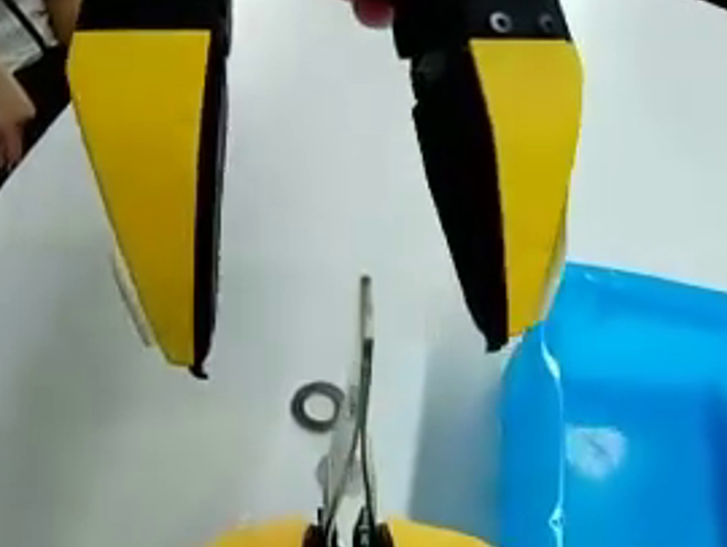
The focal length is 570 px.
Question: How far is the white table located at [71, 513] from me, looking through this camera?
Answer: About 15.4 cm from the camera.

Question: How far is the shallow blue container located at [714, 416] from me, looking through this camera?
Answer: About 19.6 cm from the camera.

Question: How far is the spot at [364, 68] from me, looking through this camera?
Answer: About 33.6 cm from the camera.

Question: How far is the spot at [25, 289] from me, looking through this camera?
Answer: About 20.6 cm from the camera.

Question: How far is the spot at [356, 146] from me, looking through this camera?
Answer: About 28.4 cm from the camera.

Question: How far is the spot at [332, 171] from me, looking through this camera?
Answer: About 27.0 cm from the camera.

